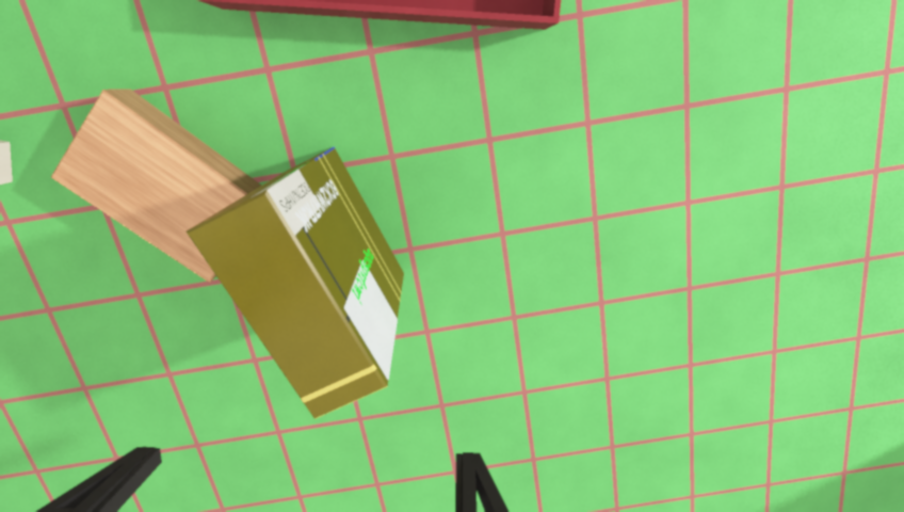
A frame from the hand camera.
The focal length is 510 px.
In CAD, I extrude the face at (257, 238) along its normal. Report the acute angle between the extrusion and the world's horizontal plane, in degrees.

90 degrees.

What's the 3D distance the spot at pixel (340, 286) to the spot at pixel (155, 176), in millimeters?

117 mm.

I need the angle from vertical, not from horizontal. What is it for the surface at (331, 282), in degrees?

0 degrees.

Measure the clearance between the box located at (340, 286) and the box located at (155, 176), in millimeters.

9 mm.

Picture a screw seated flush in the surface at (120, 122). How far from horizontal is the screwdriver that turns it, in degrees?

90 degrees.

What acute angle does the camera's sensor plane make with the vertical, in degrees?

71 degrees.

